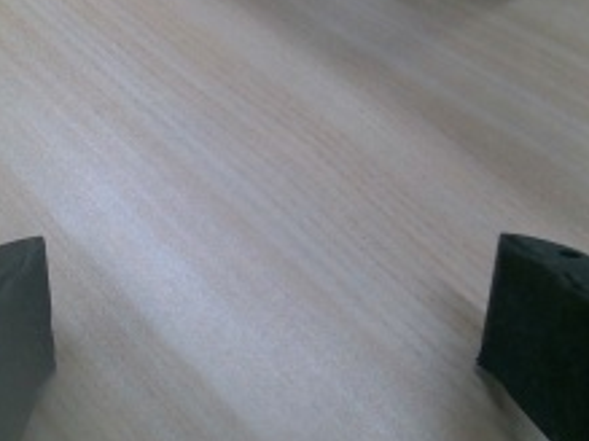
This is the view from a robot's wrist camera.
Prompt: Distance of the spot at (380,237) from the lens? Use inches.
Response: roughly 5.4 inches

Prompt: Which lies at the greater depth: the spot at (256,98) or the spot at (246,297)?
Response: the spot at (256,98)

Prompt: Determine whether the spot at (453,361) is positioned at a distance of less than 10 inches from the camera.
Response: yes

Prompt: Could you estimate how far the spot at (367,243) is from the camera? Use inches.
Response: roughly 5.4 inches

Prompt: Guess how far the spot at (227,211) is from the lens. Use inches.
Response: roughly 5.4 inches

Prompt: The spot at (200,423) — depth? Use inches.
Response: roughly 4.4 inches

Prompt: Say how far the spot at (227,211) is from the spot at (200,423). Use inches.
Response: roughly 1.9 inches

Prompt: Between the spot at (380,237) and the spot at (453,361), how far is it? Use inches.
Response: roughly 1.2 inches

